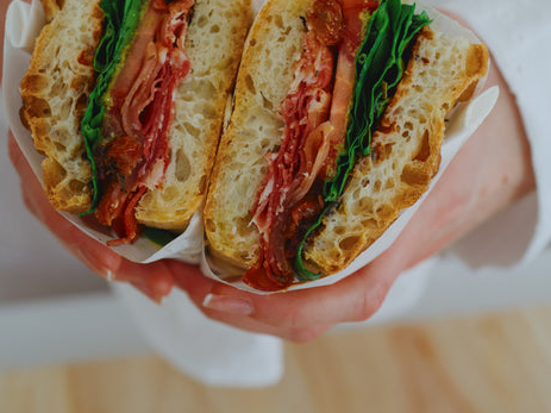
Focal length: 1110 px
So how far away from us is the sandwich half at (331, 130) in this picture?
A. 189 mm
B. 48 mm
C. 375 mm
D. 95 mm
C.
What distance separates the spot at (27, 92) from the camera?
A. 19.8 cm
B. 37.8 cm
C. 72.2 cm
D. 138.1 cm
B.
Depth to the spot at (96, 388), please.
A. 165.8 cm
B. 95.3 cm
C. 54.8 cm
C.
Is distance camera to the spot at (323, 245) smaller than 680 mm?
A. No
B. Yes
B.
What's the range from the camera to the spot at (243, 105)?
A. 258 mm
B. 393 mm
B.
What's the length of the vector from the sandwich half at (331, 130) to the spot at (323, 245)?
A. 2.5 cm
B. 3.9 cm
B.
